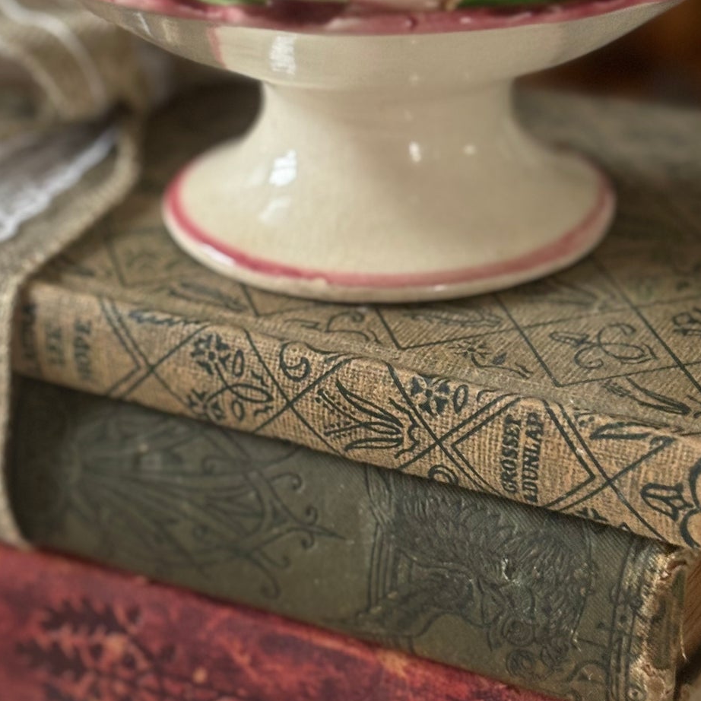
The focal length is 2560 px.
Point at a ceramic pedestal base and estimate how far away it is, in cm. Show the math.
Pixel: (388, 198)
Endpoints: (169, 198), (612, 198)
Span in pixels = 612 − 169 = 443 px
Actual span ≈ 8.9 cm
Distance = focal length × actual span ÷ span in pixels = 2560 × 8.9 ÷ 443 = 51.4 cm
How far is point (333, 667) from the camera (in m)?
0.498
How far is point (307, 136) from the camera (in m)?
0.515
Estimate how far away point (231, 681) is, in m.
0.509
